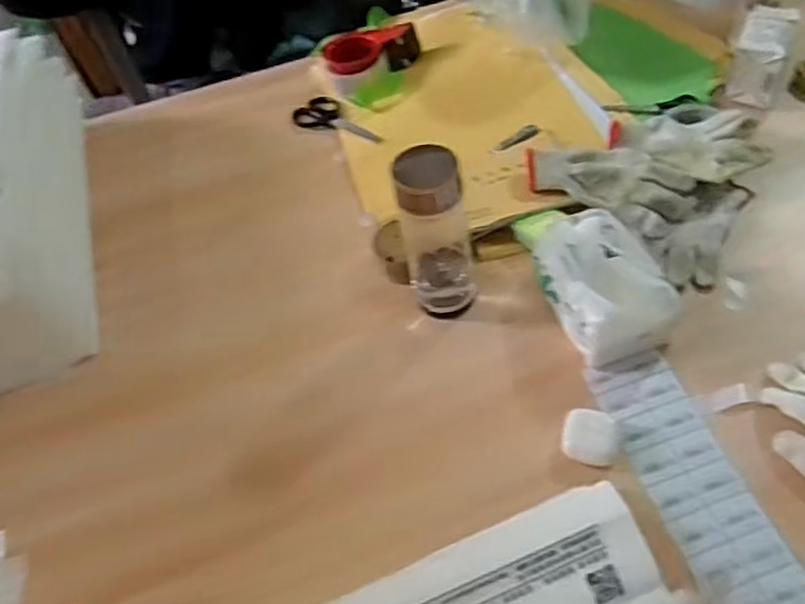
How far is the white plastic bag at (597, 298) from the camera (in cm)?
74.0
